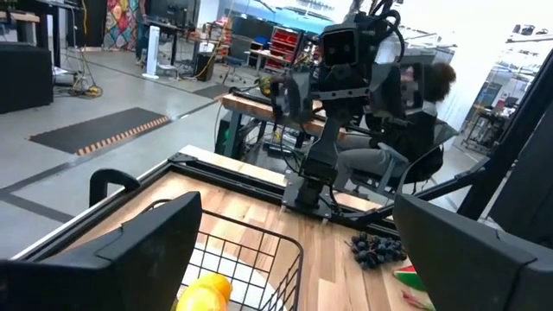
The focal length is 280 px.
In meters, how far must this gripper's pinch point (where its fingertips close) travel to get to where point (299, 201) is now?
0.594

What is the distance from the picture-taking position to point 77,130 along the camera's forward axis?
2636 millimetres

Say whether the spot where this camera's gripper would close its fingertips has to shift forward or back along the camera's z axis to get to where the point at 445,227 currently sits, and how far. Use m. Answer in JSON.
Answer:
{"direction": "back", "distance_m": 0.030}

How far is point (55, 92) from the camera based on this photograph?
3.373m

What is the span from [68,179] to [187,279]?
2.031 meters

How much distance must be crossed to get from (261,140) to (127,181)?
227.1 centimetres

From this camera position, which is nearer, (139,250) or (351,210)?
(139,250)

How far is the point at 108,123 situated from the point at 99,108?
495mm

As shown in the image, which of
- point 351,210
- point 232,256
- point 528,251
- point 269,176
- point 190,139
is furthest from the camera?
point 190,139

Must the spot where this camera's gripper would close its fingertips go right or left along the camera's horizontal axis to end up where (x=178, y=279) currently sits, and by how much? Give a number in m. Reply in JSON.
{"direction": "left", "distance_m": 0.041}

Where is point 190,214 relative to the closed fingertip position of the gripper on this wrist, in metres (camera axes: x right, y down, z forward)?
(-0.039, 0.000, -0.017)

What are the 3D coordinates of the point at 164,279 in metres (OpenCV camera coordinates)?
(-0.031, 0.034, 0.077)

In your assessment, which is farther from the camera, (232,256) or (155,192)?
(155,192)

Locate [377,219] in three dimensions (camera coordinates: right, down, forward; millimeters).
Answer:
(241, 152, 681)

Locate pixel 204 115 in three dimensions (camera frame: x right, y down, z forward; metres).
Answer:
(-1.041, -0.598, 3.940)

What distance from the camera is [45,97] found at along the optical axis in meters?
2.938

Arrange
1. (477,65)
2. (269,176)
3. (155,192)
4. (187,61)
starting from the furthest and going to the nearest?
(187,61), (477,65), (269,176), (155,192)

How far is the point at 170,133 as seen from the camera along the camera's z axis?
3105mm

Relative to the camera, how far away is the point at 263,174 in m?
0.817

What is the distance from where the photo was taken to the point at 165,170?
27.44 inches

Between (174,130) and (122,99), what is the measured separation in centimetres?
114.2

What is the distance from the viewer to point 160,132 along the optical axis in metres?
3.064

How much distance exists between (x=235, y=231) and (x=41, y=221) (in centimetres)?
160.5

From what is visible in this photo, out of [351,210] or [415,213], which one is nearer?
[415,213]

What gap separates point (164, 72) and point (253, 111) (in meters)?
4.398

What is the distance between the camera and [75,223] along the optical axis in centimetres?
45.6

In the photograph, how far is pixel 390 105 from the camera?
1.138 ft
